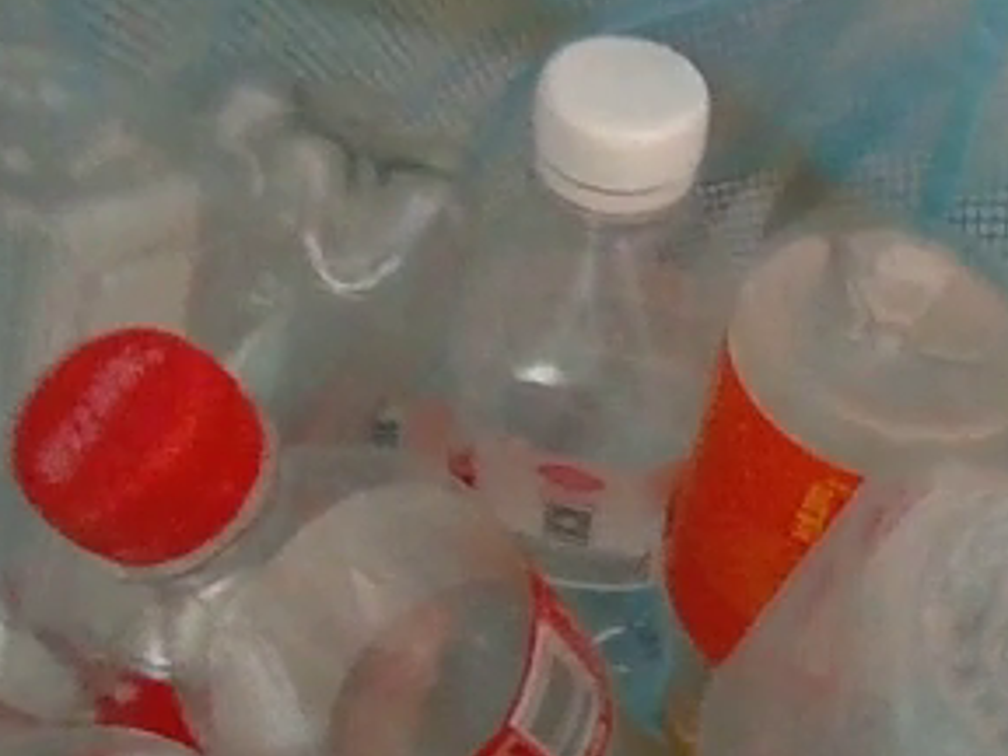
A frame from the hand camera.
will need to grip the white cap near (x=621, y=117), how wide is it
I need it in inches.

Roughly 1.3 in

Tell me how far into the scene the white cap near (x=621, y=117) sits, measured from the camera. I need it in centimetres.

Roughly 25.1 cm

